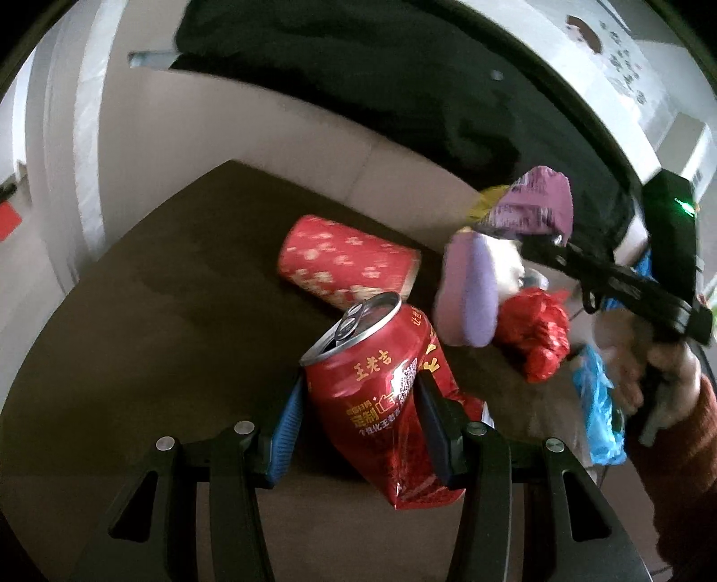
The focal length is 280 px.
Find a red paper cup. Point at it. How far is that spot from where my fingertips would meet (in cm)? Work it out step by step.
Where the fingertips would meet: at (359, 374), depth ≈ 13.1 cm
Red paper cup: at (345, 264), depth ≈ 16.4 cm
Ahead = object depth - fingertip depth = 16.4 - 13.1 = 3.3 cm
Right of the fingertips ≈ -0.8 cm
Down from the fingertips ≈ -5.7 cm
Straight-line distance = sqrt(ahead^2 + right^2 + down^2) = sqrt(3.3^2 + (-0.8)^2 + (-5.7)^2) = 6.6 cm
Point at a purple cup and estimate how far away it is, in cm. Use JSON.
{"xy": [466, 291], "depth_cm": 22.0}
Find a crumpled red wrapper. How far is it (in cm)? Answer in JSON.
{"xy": [538, 331], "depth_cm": 25.5}
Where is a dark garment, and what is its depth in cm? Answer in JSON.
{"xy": [403, 90], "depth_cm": 21.1}
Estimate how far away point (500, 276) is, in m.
0.287
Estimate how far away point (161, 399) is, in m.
0.111
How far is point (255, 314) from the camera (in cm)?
17.4
